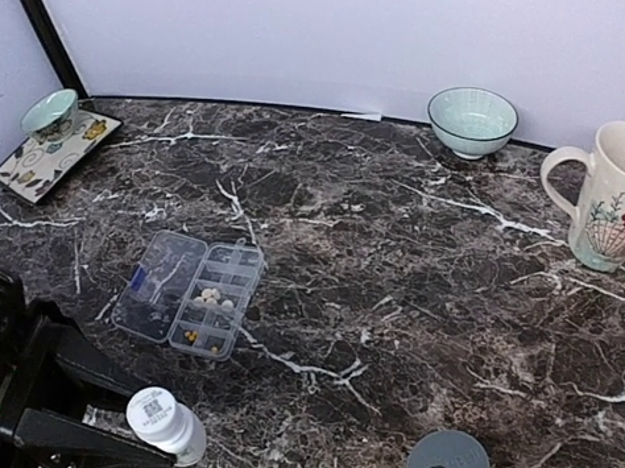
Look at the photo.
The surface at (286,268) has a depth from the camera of 48.1 centimeters.
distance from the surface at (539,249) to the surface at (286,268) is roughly 27.6 centimeters
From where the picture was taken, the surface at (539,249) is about 44.8 centimeters away.
